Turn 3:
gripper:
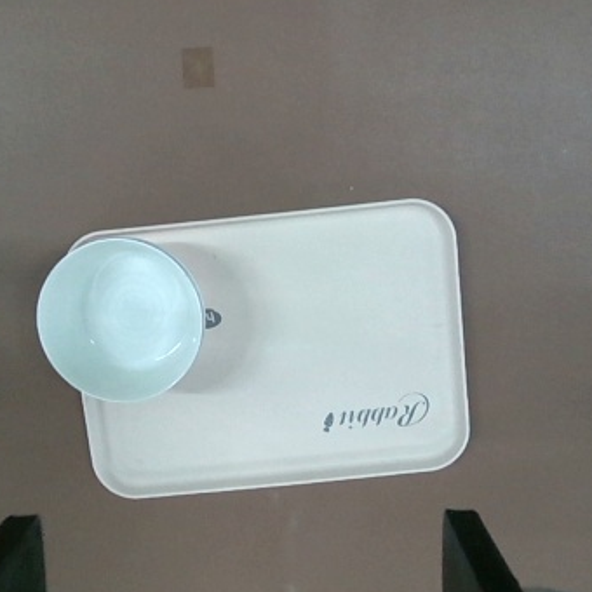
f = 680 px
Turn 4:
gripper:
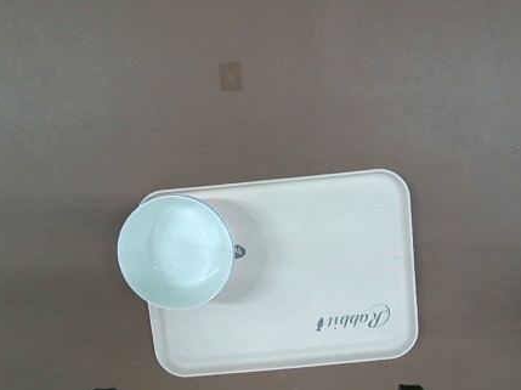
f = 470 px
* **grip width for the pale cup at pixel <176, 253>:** 11.8 cm
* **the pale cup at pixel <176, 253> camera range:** 52.2 cm
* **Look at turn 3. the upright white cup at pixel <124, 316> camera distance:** 52.1 cm
